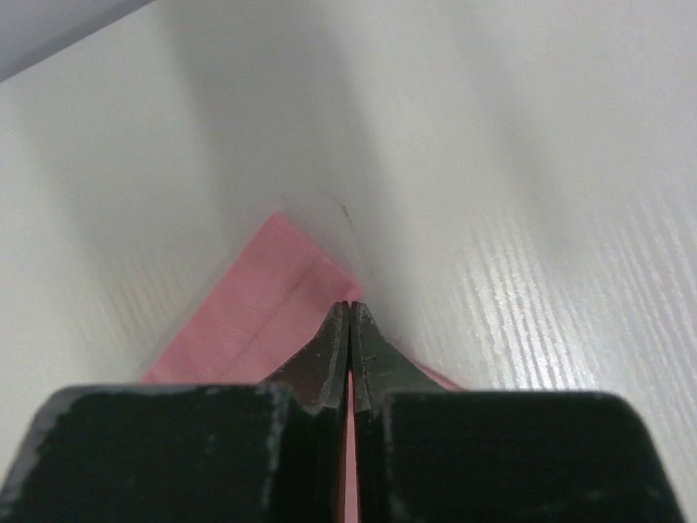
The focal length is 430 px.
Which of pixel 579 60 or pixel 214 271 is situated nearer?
pixel 579 60

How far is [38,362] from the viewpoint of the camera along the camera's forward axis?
0.18 metres

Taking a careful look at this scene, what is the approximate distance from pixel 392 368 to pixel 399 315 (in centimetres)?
6.7

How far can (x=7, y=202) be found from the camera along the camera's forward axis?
167 mm

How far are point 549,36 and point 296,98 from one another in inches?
3.32

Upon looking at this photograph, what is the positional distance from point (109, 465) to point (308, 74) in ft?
0.46

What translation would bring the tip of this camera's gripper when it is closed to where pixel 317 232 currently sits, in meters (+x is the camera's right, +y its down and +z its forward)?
(-0.012, -0.028, 0.002)

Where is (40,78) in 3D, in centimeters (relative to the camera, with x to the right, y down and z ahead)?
(-11.6, -6.9, 15.7)

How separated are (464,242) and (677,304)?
7.3 centimetres

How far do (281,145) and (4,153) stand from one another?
0.11 metres

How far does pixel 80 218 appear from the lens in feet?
0.54

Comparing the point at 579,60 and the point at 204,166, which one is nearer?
the point at 579,60

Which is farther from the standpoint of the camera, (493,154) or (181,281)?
(181,281)

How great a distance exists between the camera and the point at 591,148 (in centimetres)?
13.7

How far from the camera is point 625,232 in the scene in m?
0.14

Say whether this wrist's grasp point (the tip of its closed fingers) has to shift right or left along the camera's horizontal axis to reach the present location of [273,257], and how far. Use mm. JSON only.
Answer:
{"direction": "left", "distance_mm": 27}

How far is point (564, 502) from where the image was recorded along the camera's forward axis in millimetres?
29

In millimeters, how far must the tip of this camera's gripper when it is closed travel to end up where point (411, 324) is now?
23

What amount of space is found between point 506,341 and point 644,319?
4.5 cm

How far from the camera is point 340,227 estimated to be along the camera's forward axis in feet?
0.49

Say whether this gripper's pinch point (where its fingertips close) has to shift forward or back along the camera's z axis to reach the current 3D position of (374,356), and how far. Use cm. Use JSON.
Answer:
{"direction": "back", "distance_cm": 5.6}

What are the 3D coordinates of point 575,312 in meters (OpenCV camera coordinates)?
(0.076, 0.016, 0.145)

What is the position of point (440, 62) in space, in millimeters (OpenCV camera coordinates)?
(29, -66, 139)

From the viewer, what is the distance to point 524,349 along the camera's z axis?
0.15 metres

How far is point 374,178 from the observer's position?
0.15 meters
